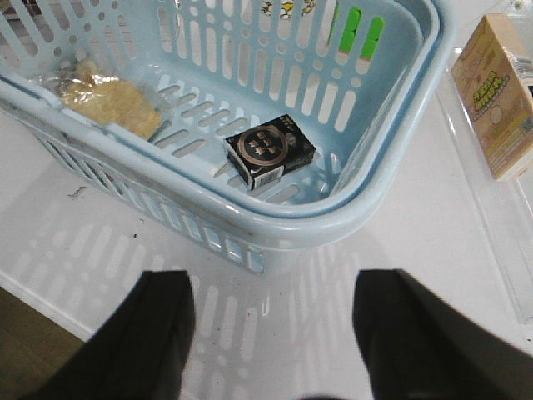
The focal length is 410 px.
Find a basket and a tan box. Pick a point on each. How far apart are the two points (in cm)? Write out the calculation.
Basket: pixel (231, 67), depth ≈ 43.1 cm
Tan box: pixel (493, 70), depth ≈ 42.1 cm
Offset in the image plane ≈ 26.7 cm
Depth offset = 43.1 - 42.1 = 1.0 cm
Distance = √(offset in the image plane² + depth offset²) = √(26.7² + 1.0²) = 26.7 cm
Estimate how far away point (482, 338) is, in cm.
7.8
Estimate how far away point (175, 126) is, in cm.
43.8
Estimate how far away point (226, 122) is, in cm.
44.4
